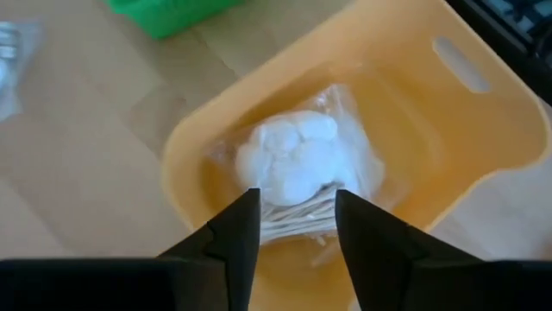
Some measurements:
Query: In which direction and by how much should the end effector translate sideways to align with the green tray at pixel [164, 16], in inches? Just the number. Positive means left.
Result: 3.8
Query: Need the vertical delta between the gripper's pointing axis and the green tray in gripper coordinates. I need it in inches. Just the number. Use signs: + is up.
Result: 3.2
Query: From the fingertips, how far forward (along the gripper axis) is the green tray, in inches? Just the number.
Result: 5.7
